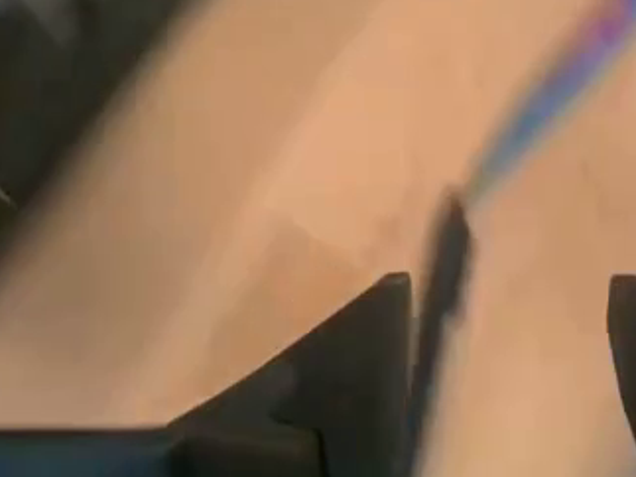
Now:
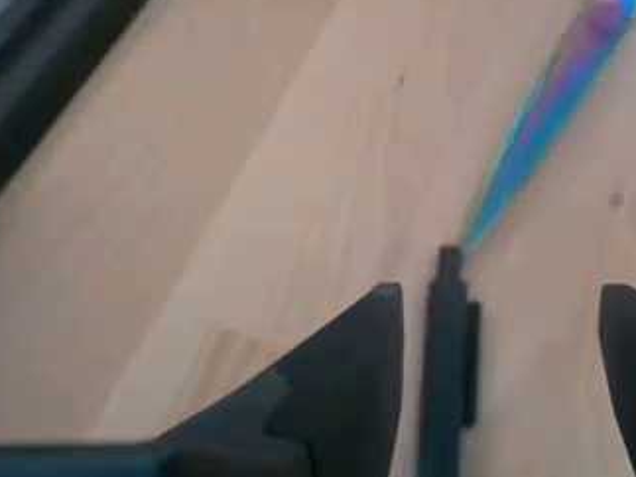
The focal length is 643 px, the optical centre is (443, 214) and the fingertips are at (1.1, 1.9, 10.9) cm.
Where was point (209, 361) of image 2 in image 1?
[270, 264]
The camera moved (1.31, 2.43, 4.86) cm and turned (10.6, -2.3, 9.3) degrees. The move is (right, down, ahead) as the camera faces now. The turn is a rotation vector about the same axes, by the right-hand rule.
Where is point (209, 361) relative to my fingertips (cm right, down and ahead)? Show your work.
Match in image 1: (270, 264)
Lens distortion: small
Corrected for the turn = (270, 264) rotated by (-10.6, 2.3, -9.3) degrees = (312, 412)
Parallax in x = 312 - 209 = 103 px
Pixels from centre = 312 - 443 = -131 px
Depth = (focal length × move right - pixels from centre × move ahead) / parallax = (643 × 1.31 - (-131) × 4.86) / 103 = (842.33 - (-636.66)) / 103 = 1478.99 / 103 = 14.4 cm
Right of the camera = (x - centre x) × depth / focal length = (209 - 443) × 14.4 / 643 = -5.2 cm
Down from the camera = (y - centre y) × depth / focal length = (361 - 214) × 14.4 / 643 = 3.3 cm
From the fingertips = (right, down, depth) - fingertips = (-5.2, 3.3, 14.4) - (1.1, 1.9, 10.9) = (-6.3, 1.4, 3.5) cm
Would the fingertips close on that exact spot? no
